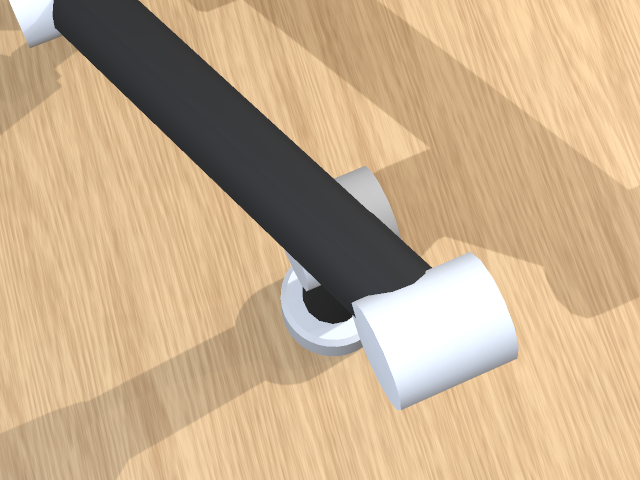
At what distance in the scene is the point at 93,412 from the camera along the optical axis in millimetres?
914

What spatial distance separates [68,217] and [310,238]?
0.385 meters

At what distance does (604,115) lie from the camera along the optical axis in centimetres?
99.1

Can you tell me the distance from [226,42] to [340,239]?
16.95 inches

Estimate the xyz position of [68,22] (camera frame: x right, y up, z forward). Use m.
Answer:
(-0.138, 0.119, 0.700)

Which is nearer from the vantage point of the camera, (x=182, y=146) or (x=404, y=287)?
(x=404, y=287)

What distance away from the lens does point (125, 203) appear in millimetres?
967

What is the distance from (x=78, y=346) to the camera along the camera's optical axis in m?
0.930

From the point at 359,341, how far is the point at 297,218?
0.289 meters

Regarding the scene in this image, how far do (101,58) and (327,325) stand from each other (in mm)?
289

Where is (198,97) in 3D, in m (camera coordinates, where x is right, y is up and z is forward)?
(-0.063, 0.074, 0.661)

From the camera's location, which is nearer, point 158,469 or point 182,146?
point 182,146

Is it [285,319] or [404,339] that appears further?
[285,319]

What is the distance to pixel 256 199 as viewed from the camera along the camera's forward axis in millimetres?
642

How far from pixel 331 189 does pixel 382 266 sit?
0.051 metres

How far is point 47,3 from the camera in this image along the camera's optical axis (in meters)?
0.703

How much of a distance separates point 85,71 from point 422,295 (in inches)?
19.42

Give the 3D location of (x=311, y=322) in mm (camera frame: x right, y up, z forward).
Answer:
(-6, -58, 900)

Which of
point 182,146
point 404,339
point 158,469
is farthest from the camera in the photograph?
point 158,469

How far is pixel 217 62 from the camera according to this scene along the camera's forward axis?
1.006 metres

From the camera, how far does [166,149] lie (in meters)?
0.982

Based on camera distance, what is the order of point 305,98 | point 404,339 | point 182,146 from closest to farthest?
point 404,339 → point 182,146 → point 305,98

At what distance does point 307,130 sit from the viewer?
0.987 metres
